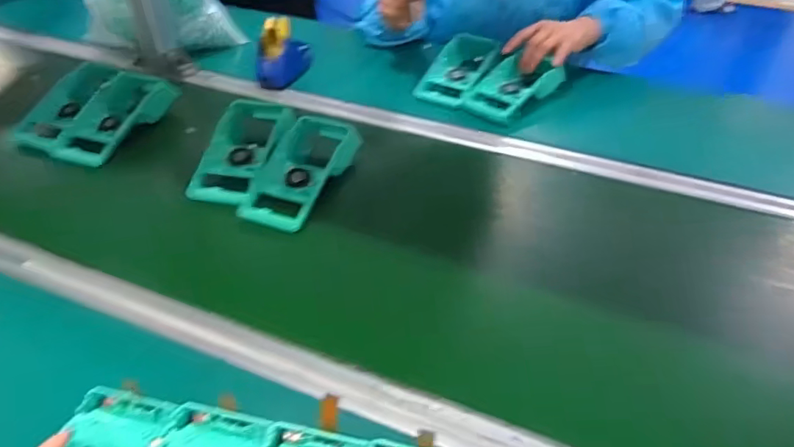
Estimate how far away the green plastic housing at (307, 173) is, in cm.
67.2
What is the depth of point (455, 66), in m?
0.866
